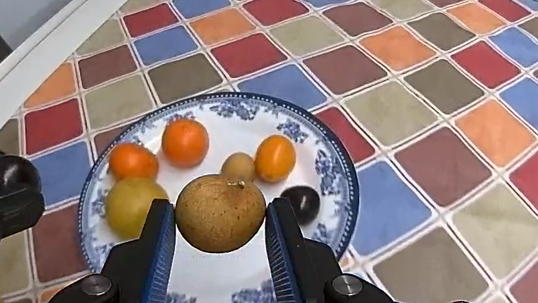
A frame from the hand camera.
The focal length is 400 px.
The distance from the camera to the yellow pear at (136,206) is 26.1 cm.
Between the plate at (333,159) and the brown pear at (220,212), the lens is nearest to the brown pear.
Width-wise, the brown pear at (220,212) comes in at 2.7 cm.
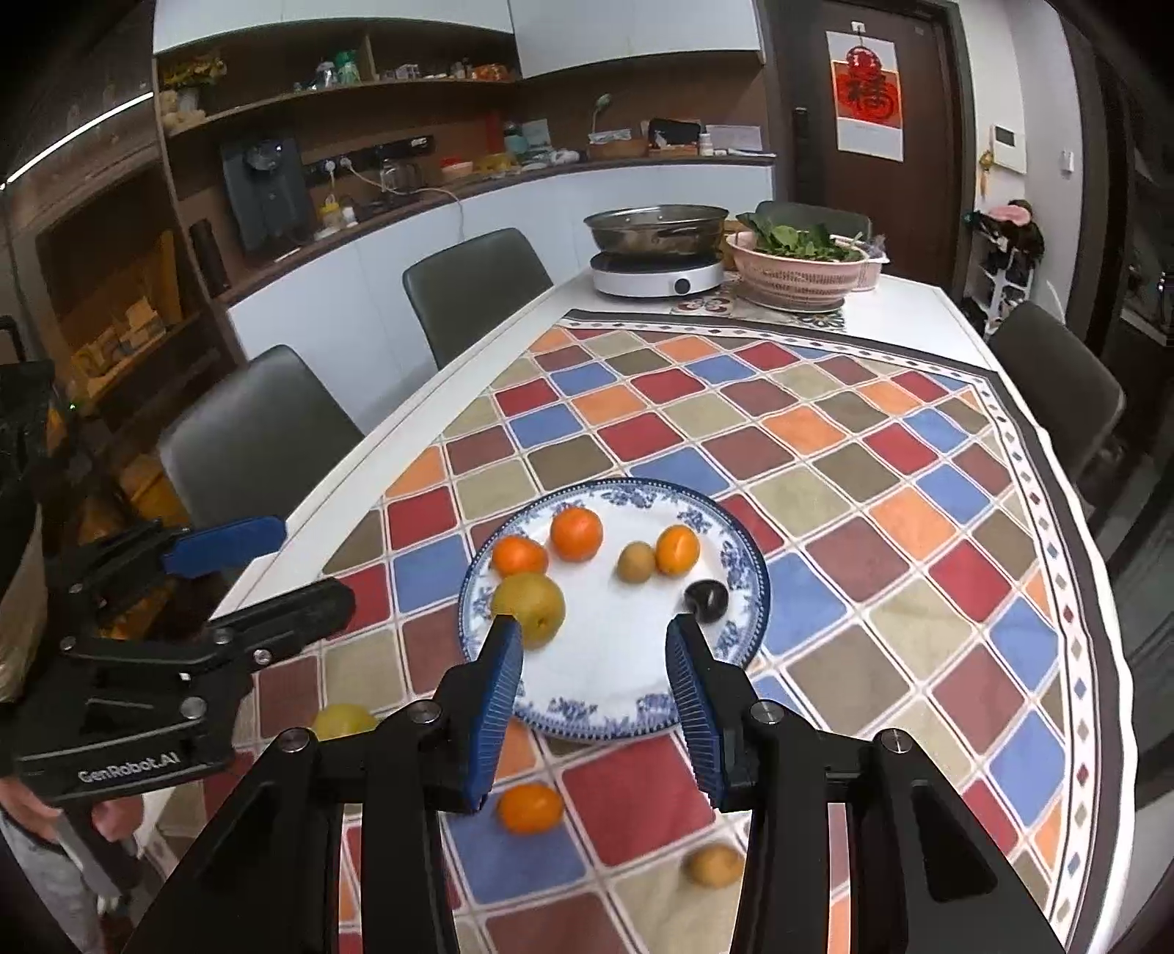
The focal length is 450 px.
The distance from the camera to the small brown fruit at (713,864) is 16.3 cm.
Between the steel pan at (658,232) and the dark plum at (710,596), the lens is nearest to the dark plum.
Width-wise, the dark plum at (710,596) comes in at 3.0 cm.
